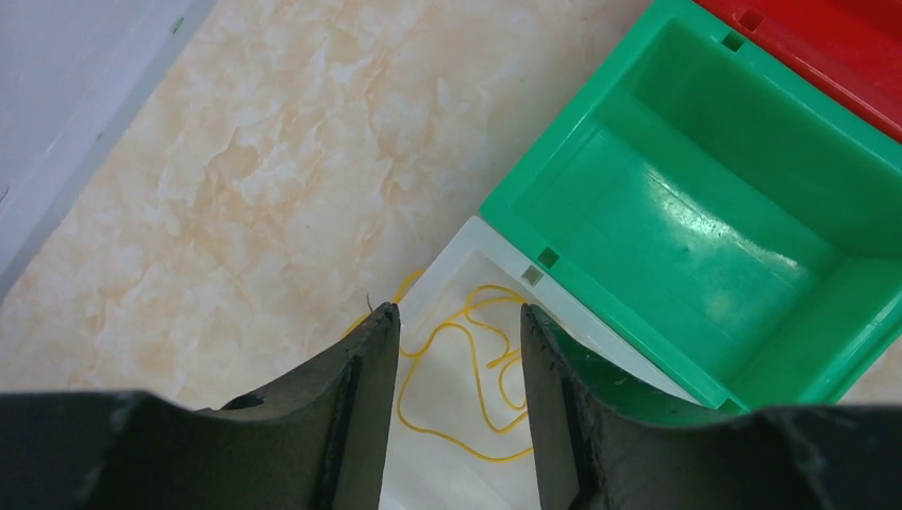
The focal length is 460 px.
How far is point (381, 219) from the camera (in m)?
0.279
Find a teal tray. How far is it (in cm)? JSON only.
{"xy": [700, 197], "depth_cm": 25.1}
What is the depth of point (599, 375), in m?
0.087
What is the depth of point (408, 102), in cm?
27.9
